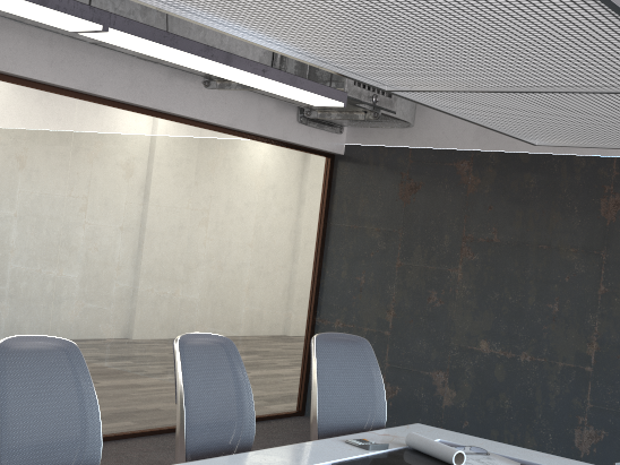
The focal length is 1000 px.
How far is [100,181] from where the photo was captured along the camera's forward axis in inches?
275

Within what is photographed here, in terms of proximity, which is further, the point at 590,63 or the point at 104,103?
the point at 104,103

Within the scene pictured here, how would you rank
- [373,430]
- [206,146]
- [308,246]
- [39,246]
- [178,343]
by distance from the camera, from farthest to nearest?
[308,246]
[206,146]
[39,246]
[373,430]
[178,343]

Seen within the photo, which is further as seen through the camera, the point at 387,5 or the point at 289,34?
the point at 289,34

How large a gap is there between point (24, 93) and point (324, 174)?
352cm

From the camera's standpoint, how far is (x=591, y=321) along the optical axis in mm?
7880

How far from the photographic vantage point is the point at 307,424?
29.2 feet

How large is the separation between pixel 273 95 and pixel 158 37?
2894 mm

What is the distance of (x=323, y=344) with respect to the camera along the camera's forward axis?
5.13 metres

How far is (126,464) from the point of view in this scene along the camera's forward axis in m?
6.67

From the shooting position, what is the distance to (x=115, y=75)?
6846 millimetres

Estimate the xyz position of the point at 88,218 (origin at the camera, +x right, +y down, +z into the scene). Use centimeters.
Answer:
(-154, -9, 693)

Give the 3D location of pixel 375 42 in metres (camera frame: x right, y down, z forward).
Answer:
(0.22, -0.63, 3.34)

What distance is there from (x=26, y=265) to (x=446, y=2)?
4496 millimetres

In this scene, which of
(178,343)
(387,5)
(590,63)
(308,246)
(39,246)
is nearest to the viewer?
(387,5)

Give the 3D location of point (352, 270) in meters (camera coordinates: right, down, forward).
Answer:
(0.38, 0.35, 9.13)

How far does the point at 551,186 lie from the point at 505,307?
1.05 m

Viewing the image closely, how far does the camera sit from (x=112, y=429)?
732 centimetres

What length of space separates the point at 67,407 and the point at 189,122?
426 centimetres

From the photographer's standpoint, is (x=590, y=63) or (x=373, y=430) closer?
(x=590, y=63)

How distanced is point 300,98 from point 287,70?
40.4 inches

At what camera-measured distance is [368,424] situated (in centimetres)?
521

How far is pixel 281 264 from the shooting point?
8844mm
